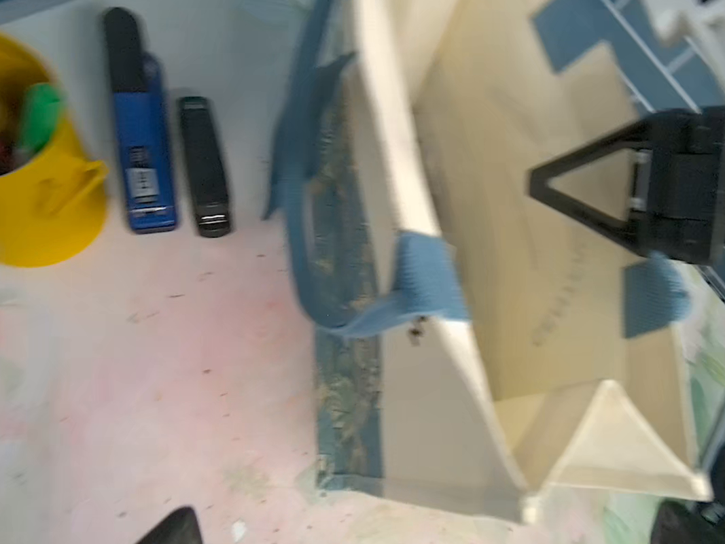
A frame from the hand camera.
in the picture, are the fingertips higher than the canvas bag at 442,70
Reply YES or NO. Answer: NO
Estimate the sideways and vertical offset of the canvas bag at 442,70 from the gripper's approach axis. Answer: Right by 1.3 cm, up by 4.4 cm
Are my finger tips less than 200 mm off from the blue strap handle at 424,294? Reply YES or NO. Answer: YES
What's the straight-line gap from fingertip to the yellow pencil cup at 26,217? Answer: 29.8 cm
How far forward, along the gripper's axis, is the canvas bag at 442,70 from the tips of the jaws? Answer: 32.0 cm
